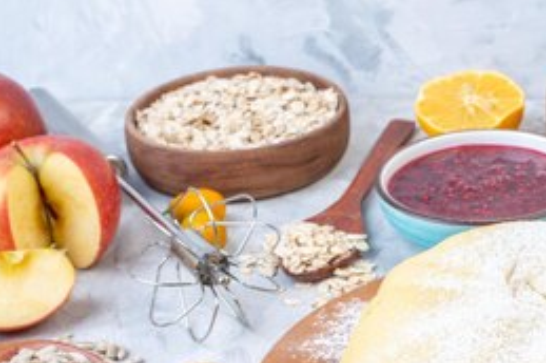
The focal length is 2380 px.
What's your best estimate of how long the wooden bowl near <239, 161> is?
0.12 m
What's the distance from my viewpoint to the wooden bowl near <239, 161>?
1.33 m
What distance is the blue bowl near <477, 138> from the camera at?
1.33 m
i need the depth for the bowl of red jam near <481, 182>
1.30 m
